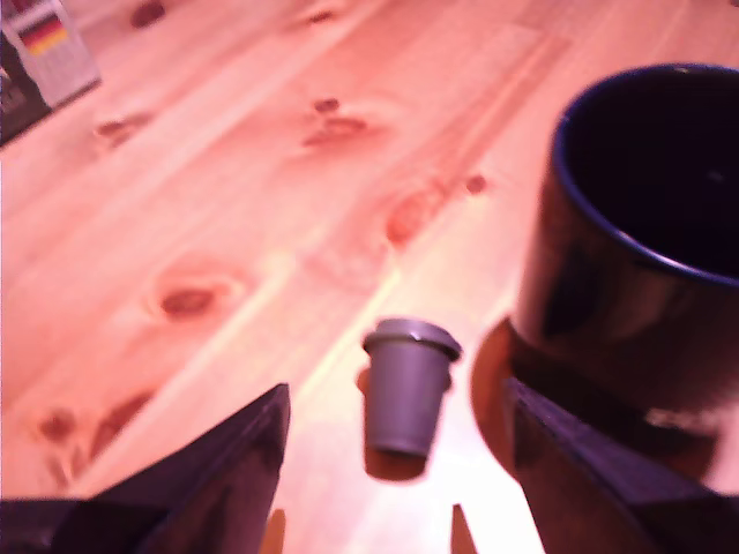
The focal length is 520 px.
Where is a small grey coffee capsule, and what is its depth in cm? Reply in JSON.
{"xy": [407, 387], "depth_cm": 17.3}
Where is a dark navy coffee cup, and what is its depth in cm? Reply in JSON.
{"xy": [647, 230], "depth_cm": 19.1}
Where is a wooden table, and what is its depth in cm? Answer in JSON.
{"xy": [231, 195], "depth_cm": 27.1}
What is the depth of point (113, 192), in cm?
28.0
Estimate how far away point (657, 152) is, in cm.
16.8
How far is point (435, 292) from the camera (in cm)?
22.5
